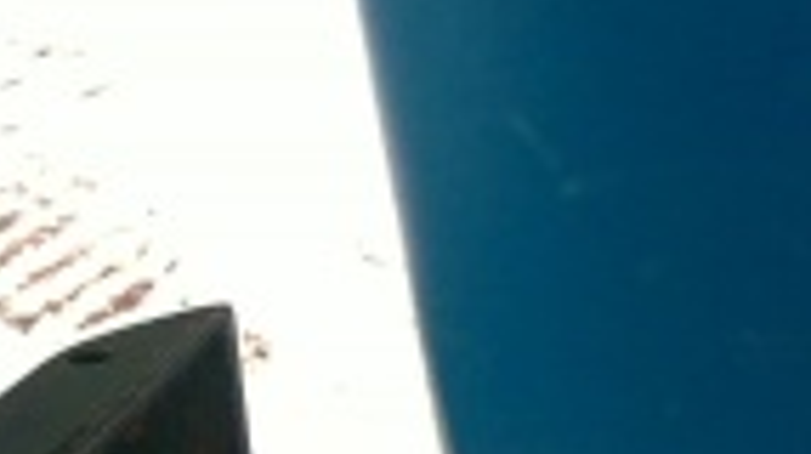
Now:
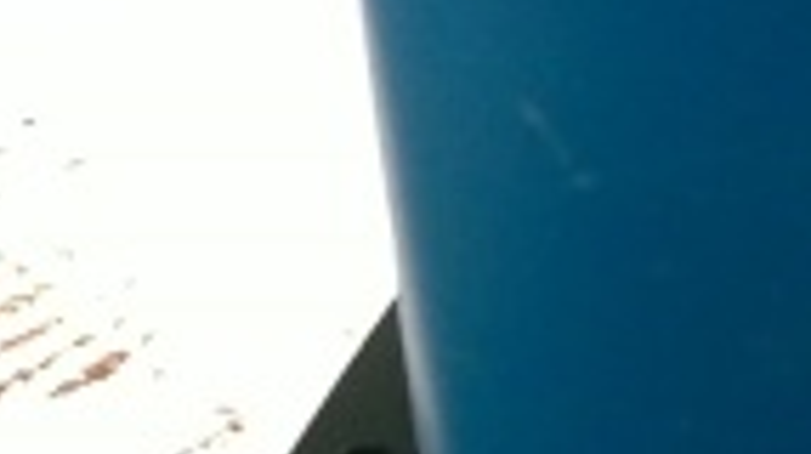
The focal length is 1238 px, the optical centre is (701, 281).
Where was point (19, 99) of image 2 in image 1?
[32, 28]
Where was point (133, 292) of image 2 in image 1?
[155, 222]
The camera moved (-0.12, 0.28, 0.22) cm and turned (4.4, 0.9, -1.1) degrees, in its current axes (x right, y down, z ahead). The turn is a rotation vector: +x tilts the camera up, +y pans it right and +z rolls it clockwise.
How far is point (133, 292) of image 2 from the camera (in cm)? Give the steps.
In image 1: (155, 222)
Lens distortion: small
Without the rotation = (155, 222) rotated by (-4.4, -0.9, 1.1) degrees = (133, 306)
Parallax in y = 306 - 292 = 14 px
Pixels from centre = 306 - 281 = 25 px
Depth = (focal length · move down - pixels from centre · move ahead) / parallax = (1238 · 0.28 - 25 · 0.22) / 14 = (346.64 - 5.5) / 14 = 341.14 / 14 = 24.4 cm
